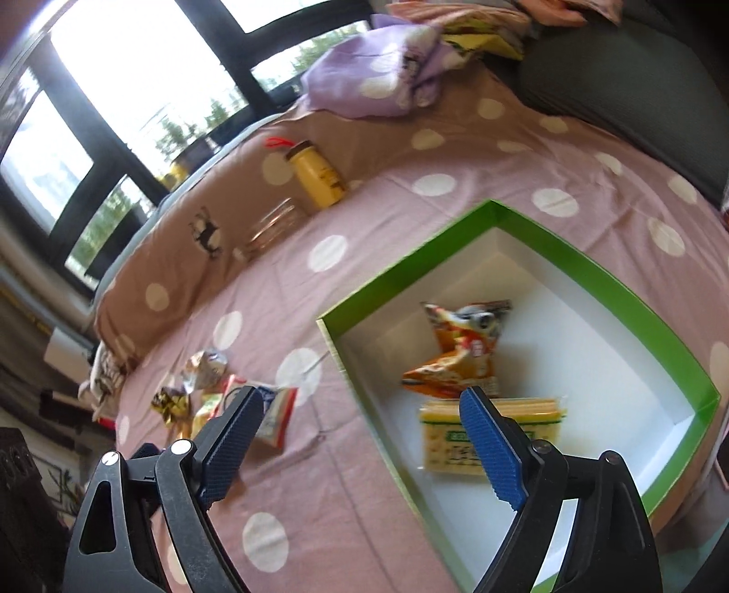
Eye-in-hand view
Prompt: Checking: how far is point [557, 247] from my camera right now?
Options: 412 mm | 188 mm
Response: 188 mm

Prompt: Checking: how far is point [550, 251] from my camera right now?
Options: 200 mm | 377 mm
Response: 200 mm

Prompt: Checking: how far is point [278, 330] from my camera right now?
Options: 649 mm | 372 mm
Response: 372 mm

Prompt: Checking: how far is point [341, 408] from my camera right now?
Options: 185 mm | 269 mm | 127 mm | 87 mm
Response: 269 mm

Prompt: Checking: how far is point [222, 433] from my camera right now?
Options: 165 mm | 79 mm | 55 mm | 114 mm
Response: 79 mm

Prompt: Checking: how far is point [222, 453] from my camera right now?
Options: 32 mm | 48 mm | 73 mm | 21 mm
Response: 73 mm

